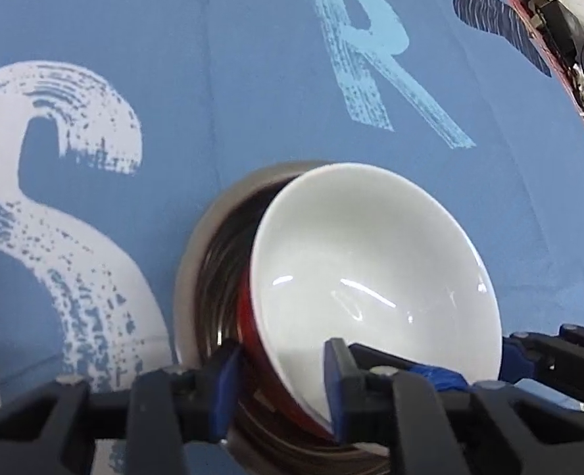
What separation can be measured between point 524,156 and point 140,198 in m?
0.327

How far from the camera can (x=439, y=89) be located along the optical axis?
0.382 m

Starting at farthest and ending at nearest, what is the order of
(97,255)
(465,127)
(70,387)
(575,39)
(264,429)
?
(575,39)
(465,127)
(97,255)
(264,429)
(70,387)

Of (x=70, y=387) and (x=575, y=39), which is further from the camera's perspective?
(x=575, y=39)

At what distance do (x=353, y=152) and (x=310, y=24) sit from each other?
0.407 ft

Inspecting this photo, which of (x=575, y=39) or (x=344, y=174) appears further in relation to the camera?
(x=575, y=39)

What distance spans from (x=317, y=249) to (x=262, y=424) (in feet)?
0.244

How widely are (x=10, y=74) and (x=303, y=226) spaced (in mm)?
181

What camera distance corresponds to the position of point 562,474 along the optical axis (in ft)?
0.189

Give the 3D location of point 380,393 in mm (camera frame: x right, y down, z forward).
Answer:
(19, 34, 103)

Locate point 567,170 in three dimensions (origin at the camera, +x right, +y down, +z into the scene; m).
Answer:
(0.269, -0.064, 0.422)

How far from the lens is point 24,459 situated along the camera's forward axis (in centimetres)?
6.1

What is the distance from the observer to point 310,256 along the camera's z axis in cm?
19.2

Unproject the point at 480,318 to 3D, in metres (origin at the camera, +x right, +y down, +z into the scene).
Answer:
(0.075, 0.033, 0.184)

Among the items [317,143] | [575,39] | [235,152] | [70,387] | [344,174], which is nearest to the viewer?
[70,387]

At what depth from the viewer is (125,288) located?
201 millimetres

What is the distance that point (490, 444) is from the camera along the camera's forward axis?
0.257ft

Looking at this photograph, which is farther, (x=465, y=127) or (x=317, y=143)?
(x=465, y=127)

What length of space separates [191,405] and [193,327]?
0.185 feet

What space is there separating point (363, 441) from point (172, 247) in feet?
0.474

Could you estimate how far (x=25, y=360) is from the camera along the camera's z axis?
6.65 inches

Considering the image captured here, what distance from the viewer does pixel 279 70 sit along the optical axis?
0.308 m

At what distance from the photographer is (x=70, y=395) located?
8.9 centimetres
